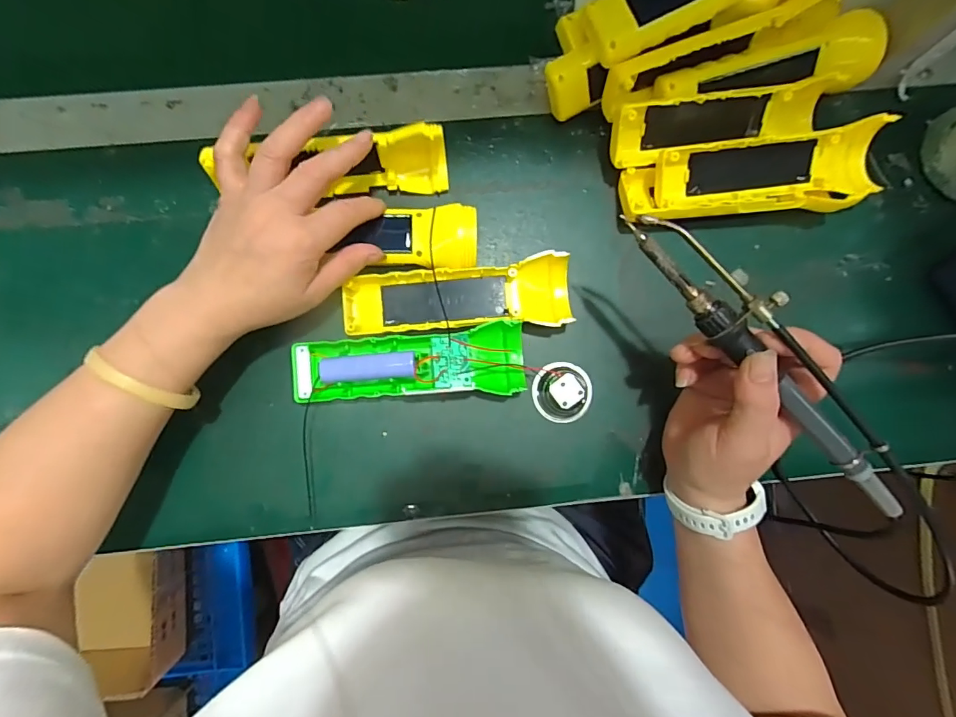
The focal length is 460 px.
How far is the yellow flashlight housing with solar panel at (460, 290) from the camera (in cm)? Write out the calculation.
Edge pixels: (341, 303), (568, 287)
Actual size parallel to the image plane ~ 16.7 cm
Size in the image = sqrt((568 - 341)**2 + (303 - 287)**2) = 228 px
Depth = focal length * actual size / size in the image = 460 * 16.7 / 228 = 33.7 cm
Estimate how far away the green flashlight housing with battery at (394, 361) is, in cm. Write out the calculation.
Edge pixels: (292, 371), (523, 358)
Actual size parallel to the image plane ~ 16.6 cm
Size in the image = sqrt((523 - 292)**2 + (371 - 358)**2) = 231 px
Depth = focal length * actual size / size in the image = 460 * 16.6 / 231 = 33.1 cm
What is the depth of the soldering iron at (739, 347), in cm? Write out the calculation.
Edge pixels: (638, 244), (899, 504)
Actual size parallel to the image plane ~ 20.1 cm
Size in the image = sqrt((899 - 638)**2 + (504 - 244)**2) = 368 px
Depth = focal length * actual size / size in the image = 460 * 20.1 / 368 = 25.1 cm
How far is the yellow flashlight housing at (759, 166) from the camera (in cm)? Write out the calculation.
Edge pixels: (619, 201), (866, 160)
Actual size parallel to the image plane ~ 18.7 cm
Size in the image = sqrt((866 - 619)**2 + (201 - 160)**2) = 250 px
Depth = focal length * actual size / size in the image = 460 * 18.7 / 250 = 34.4 cm
